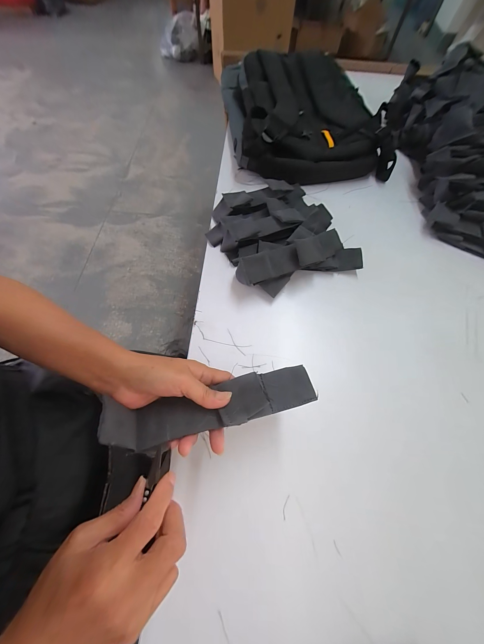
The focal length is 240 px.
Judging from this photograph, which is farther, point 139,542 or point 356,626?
point 356,626

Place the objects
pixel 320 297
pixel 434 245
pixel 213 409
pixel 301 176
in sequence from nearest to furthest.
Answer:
pixel 213 409 < pixel 320 297 < pixel 434 245 < pixel 301 176

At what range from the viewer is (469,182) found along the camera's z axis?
1.547ft

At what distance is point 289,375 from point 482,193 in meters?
0.561

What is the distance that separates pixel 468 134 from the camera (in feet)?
1.504

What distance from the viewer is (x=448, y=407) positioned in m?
0.367

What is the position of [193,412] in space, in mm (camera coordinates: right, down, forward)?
(-49, 92, 242)

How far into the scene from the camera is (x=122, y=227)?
1.691 m

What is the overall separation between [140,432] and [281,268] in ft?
1.021

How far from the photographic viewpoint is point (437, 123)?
1.815 ft

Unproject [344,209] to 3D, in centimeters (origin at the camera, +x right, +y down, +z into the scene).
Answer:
(22.9, -25.3, 53.5)

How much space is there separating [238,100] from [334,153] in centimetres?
39.0

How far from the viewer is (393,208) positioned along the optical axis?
539 mm

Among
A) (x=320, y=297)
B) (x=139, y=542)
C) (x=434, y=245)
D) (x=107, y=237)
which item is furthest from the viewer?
(x=107, y=237)

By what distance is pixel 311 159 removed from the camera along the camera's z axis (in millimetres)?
528

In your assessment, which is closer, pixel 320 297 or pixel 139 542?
pixel 139 542

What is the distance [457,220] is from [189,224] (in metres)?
1.504

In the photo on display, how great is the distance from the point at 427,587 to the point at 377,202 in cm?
64.4

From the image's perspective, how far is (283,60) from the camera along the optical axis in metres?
0.714

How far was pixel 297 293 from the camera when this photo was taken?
16.99 inches

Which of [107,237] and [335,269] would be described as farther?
[107,237]

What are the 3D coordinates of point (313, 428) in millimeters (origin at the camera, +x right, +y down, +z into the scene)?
(104, 155, 347)

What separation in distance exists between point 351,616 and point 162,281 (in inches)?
55.93
